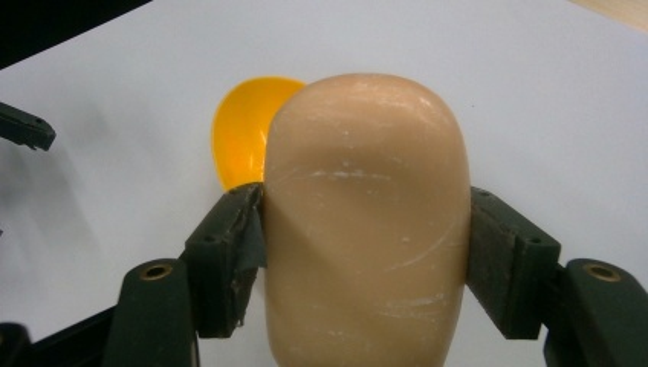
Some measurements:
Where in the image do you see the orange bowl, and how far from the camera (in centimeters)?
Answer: column 240, row 138, 19.5cm
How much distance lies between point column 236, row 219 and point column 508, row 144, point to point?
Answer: roughly 21.3cm
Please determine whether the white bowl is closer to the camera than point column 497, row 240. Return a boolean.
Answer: not in the image
